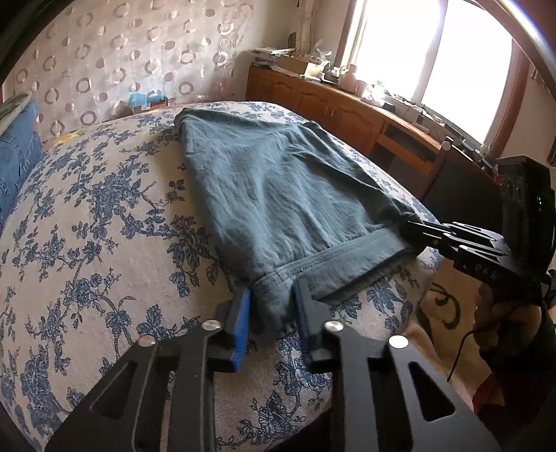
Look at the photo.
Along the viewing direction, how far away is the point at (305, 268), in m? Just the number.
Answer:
0.123
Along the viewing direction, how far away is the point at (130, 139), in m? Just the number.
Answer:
0.229
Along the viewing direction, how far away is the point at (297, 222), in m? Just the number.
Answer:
0.155
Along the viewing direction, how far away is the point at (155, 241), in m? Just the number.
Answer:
0.136
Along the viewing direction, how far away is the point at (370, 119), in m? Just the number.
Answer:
1.021
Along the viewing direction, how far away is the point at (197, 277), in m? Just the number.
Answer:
0.125
